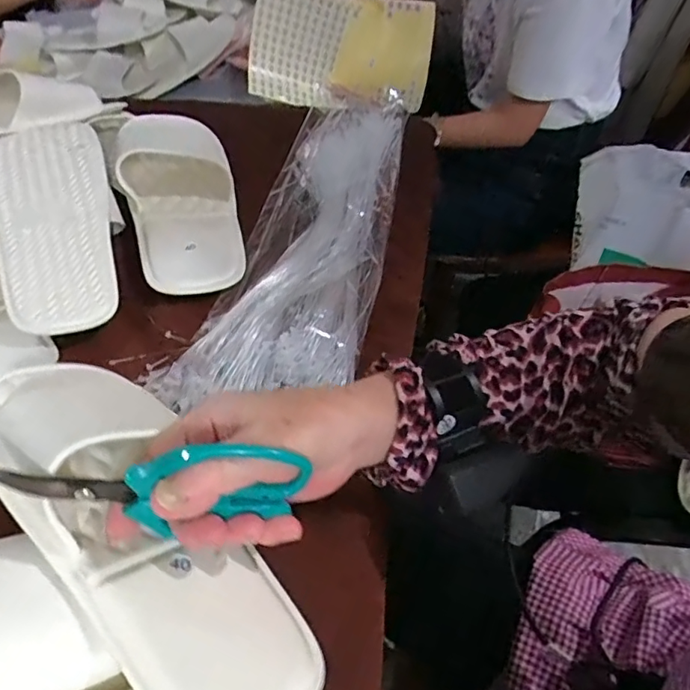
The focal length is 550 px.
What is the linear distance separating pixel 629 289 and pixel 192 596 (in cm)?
61.5

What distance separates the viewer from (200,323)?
0.46m

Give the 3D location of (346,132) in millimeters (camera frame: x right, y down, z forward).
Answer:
(1, -259, 666)

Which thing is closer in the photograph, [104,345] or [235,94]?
[104,345]

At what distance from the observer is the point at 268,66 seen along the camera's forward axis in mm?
858

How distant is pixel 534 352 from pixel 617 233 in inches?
20.90

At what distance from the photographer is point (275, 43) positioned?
869 millimetres

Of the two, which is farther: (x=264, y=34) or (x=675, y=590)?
(x=264, y=34)

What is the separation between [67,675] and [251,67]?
850 mm

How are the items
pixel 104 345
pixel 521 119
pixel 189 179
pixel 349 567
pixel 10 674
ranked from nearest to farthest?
pixel 10 674, pixel 349 567, pixel 104 345, pixel 189 179, pixel 521 119

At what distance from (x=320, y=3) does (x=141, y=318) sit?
68.9cm

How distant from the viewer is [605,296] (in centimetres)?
68.6

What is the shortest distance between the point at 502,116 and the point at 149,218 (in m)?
0.61

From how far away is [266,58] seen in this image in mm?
859

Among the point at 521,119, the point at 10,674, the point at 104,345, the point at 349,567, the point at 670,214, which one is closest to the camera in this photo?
the point at 10,674

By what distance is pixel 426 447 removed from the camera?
0.31m

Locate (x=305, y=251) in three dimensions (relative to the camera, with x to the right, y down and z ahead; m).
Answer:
(-0.036, -0.086, 0.502)

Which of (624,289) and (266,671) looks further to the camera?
(624,289)

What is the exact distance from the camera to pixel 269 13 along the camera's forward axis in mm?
854

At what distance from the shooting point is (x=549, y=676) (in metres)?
0.44

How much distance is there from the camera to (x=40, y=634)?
0.25m

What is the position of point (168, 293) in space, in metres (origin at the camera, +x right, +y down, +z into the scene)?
(-0.152, -0.044, 0.470)

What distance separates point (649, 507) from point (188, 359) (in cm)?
60.8
